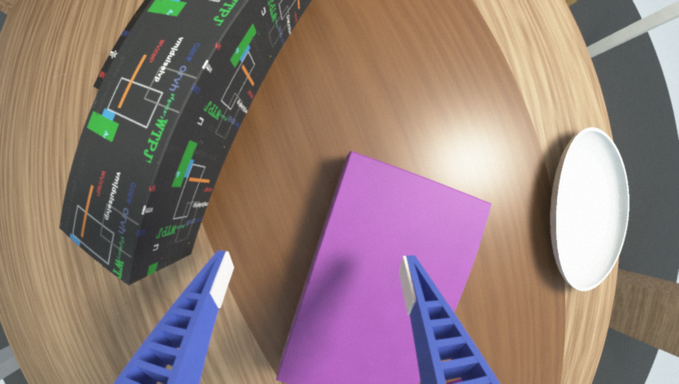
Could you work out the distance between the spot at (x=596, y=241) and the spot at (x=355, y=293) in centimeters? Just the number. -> 26.0
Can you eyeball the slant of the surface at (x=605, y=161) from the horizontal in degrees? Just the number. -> 35
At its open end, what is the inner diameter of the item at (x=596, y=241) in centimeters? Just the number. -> 14.6
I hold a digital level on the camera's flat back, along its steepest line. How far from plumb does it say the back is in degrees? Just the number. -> 85
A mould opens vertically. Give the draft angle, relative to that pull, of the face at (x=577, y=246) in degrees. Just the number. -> 90
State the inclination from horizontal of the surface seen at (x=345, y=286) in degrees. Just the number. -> 0
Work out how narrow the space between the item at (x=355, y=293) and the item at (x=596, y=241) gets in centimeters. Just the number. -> 7.0
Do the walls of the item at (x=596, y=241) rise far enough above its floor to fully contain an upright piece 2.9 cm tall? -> No.
